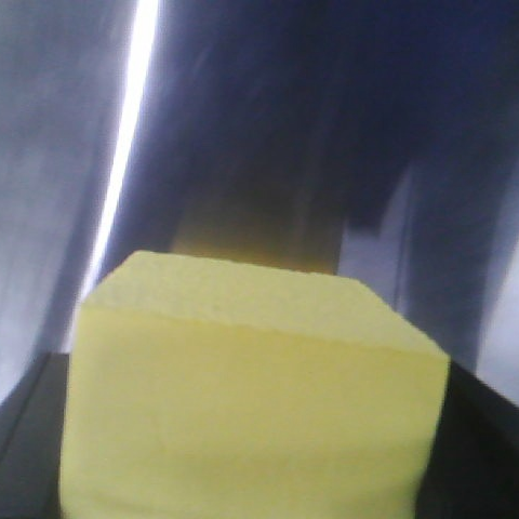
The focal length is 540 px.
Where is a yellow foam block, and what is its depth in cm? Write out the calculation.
Location: (240, 391)
Edge pixels: (69, 382), (438, 415)
Span in pixels = sqrt((438 - 69)**2 + (415 - 382)**2) = 370 px
Physical span ~ 5.1 cm
Depth = focal length * physical span / span in pixels = 540 * 5.1 / 370 = 7.4 cm
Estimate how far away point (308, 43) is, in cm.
15.1
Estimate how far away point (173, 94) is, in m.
0.155
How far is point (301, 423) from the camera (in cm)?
7.3
